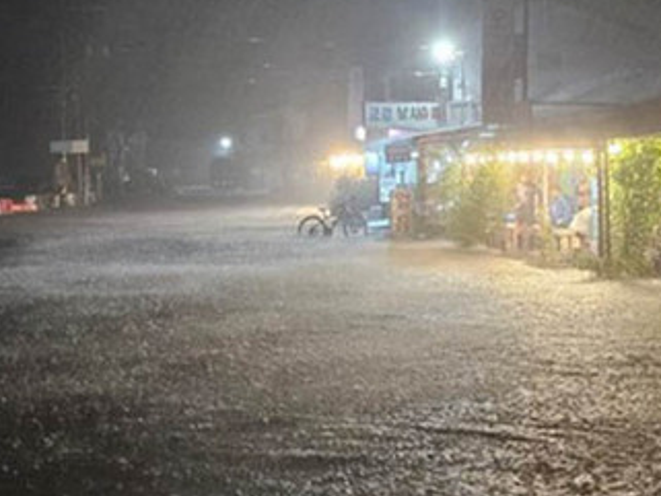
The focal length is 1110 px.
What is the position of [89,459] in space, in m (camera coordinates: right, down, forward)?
(-1.60, 1.40, 7.32)

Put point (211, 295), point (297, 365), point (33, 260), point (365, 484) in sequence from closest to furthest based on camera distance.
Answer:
point (365, 484), point (297, 365), point (211, 295), point (33, 260)

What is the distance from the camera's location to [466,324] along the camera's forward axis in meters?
13.6

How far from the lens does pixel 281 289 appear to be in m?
17.8

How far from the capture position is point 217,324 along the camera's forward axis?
1384 cm

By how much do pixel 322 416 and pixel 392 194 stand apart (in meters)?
24.3

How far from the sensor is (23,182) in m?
75.1

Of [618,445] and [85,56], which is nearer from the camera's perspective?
[618,445]

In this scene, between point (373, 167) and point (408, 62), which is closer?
point (373, 167)

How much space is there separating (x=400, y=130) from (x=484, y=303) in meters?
26.0

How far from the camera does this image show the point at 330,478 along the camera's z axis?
6784mm

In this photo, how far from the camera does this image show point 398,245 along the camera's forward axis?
27813 mm

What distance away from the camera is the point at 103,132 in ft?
260

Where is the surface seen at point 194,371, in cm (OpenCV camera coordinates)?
(-130, 118, 1060)

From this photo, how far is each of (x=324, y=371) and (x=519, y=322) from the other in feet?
13.4

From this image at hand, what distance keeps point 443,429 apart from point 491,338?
4459 mm

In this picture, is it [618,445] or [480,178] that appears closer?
[618,445]

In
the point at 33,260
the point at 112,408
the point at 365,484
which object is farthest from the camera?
the point at 33,260

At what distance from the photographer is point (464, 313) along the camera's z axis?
574 inches

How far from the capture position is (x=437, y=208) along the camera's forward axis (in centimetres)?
3038

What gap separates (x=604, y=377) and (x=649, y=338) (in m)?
2.55

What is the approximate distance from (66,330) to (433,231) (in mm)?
18142

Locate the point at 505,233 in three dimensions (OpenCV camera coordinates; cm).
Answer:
(396, -32, 2518)
